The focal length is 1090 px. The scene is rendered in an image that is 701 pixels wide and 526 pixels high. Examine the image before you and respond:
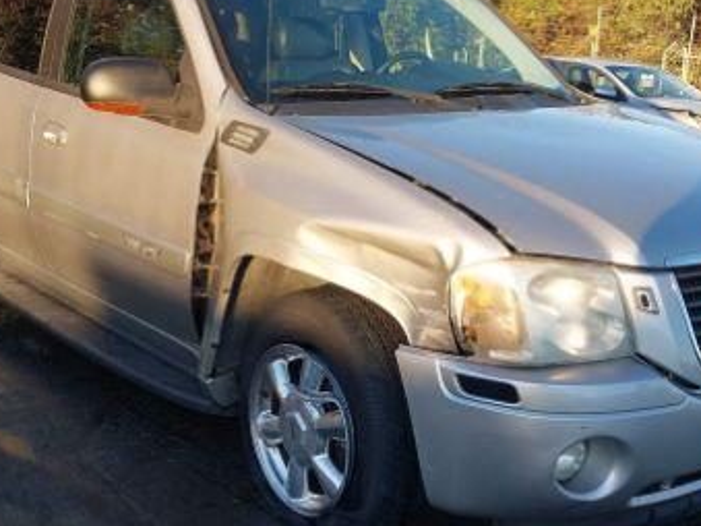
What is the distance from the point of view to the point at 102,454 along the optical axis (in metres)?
4.00

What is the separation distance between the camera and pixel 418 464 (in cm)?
305

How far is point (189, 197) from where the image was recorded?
365 cm

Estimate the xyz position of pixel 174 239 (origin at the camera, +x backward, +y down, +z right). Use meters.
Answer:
(-3.73, -0.08, -0.60)

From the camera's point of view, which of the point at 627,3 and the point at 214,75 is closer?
the point at 214,75

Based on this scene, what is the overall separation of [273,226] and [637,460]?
125 cm

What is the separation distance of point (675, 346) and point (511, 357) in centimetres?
43

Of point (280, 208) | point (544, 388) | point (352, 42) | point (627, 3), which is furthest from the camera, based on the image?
point (627, 3)

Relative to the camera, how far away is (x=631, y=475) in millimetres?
2801

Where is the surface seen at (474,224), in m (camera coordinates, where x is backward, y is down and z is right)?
(-2.87, -0.10, 0.33)

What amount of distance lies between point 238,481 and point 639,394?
1597mm

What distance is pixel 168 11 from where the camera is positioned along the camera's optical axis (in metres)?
3.96

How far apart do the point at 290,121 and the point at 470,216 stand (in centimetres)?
83

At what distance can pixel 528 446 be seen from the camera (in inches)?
108

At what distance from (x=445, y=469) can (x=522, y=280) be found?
54 centimetres

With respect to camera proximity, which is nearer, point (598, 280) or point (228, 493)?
point (598, 280)

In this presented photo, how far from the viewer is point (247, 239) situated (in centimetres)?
342

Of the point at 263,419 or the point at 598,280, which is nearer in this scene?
the point at 598,280

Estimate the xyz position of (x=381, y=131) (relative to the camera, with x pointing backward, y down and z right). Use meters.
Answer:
(-3.45, -0.42, 0.10)

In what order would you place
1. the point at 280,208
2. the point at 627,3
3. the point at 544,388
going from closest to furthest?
the point at 544,388 → the point at 280,208 → the point at 627,3

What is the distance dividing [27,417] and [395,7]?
7.17ft

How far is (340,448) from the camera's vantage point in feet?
11.0

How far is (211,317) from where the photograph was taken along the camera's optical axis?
3.64 m
